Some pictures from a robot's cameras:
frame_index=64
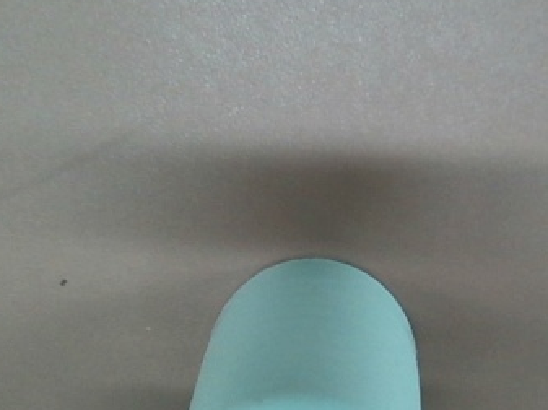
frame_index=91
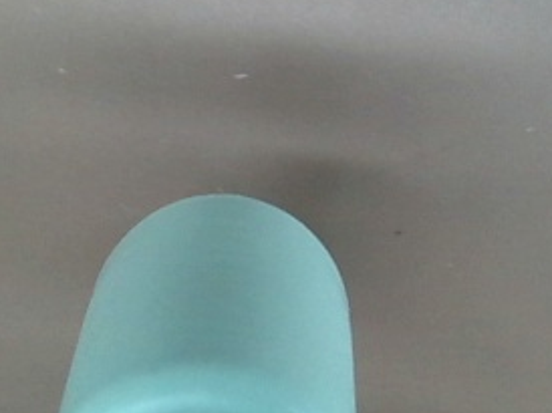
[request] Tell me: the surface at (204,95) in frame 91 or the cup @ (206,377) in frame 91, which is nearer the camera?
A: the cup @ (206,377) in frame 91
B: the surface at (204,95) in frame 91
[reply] A
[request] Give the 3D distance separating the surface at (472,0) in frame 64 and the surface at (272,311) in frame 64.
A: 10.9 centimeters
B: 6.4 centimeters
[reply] A
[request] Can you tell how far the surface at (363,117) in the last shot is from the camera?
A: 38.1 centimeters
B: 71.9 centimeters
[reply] A
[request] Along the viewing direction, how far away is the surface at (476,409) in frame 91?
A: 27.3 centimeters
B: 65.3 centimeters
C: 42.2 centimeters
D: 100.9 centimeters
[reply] C
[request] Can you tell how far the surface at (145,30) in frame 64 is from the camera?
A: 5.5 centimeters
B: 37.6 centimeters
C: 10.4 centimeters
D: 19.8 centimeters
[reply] D
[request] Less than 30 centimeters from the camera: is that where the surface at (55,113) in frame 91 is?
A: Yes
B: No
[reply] B
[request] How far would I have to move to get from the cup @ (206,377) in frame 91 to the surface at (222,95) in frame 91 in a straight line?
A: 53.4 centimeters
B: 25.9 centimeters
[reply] B
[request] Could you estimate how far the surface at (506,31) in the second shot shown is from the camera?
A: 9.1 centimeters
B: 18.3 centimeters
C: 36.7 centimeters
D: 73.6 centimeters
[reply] C
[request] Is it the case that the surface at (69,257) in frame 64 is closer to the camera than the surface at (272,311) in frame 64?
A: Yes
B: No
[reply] B
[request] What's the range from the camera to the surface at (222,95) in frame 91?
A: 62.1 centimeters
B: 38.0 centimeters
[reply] B
